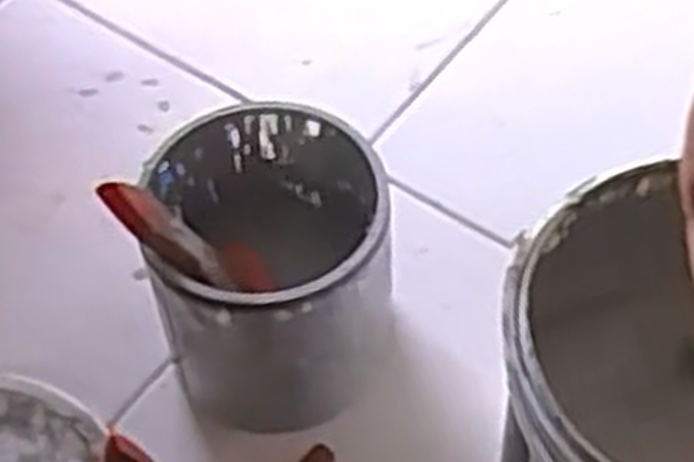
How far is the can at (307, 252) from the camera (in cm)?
66.2
